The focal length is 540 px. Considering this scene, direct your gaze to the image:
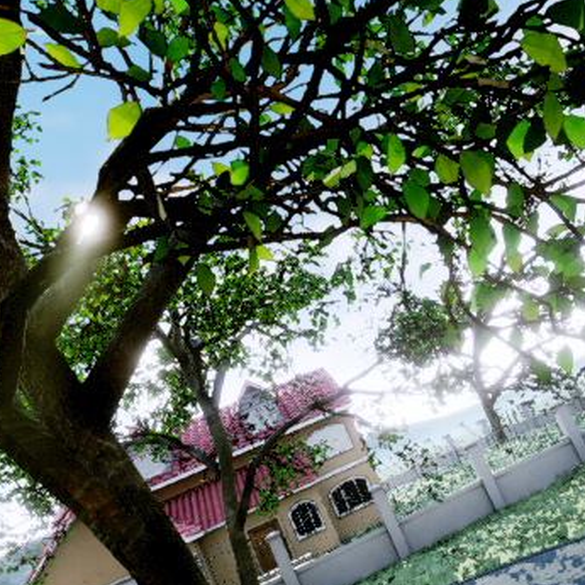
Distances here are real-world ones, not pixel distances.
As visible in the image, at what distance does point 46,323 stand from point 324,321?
5.67 metres

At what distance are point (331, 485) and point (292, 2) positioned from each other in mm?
27184

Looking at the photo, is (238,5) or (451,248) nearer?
(238,5)

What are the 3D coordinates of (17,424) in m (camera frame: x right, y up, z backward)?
(-1.67, -0.86, -3.53)

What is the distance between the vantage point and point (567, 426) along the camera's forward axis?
58.3 ft

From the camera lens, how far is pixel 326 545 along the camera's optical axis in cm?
2391

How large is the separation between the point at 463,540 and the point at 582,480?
4446 millimetres

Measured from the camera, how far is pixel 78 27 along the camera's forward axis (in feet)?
5.61

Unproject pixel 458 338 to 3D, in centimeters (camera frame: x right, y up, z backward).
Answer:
(78, -22, -245)

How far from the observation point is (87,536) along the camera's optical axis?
20747 mm

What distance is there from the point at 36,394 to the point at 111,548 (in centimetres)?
125

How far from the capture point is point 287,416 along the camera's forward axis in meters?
28.7

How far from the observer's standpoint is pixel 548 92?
144cm

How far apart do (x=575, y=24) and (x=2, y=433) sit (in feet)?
11.8

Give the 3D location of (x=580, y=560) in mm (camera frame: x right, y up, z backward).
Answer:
(5701, -5301, -9363)

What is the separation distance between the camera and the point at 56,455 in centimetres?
359

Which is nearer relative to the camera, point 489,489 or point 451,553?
point 451,553

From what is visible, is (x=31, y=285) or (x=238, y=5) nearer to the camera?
(x=238, y=5)

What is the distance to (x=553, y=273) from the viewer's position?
2500 millimetres

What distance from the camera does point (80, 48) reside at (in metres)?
1.68

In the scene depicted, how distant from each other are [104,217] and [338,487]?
25483 mm

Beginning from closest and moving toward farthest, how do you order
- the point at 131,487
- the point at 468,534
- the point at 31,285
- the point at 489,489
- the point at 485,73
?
the point at 31,285
the point at 131,487
the point at 485,73
the point at 468,534
the point at 489,489

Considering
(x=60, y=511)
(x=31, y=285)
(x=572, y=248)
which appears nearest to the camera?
(x=572, y=248)
